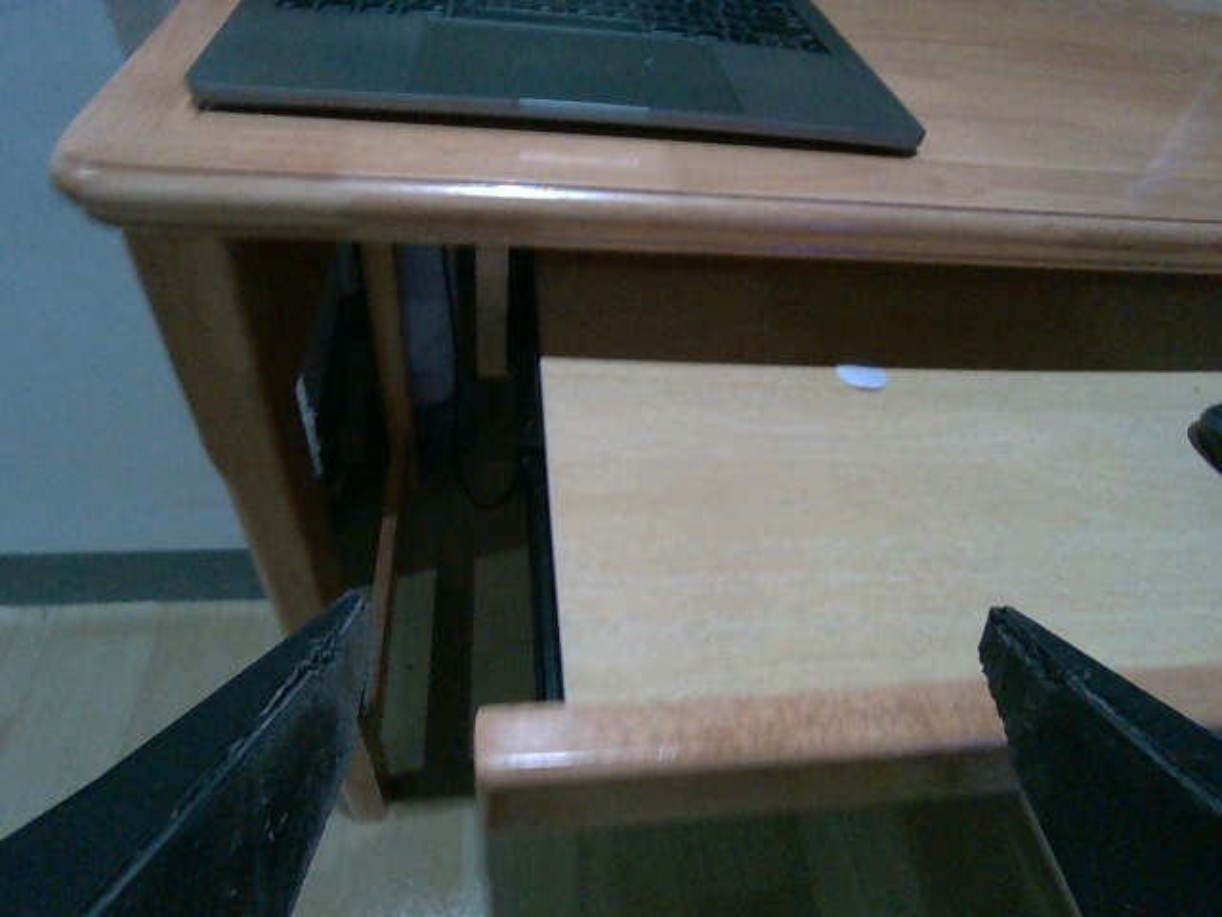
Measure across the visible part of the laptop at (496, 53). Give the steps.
Physical span: about 29.3 cm
Endpoints: (217, 35), (878, 79)
Span in pixels = sqrt((878 - 217)^2 + (79 - 35)^2) = 662 px
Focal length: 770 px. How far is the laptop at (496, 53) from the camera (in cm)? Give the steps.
Depth = focal length * physical span / span in pixels = 770 * 29.3 / 662 = 34.1 cm
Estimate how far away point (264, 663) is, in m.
0.083
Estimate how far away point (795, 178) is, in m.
0.304
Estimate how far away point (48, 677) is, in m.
0.851
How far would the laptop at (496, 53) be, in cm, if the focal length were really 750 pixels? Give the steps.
Depth = focal length * physical span / span in pixels = 750 * 29.3 / 662 = 33.2 cm
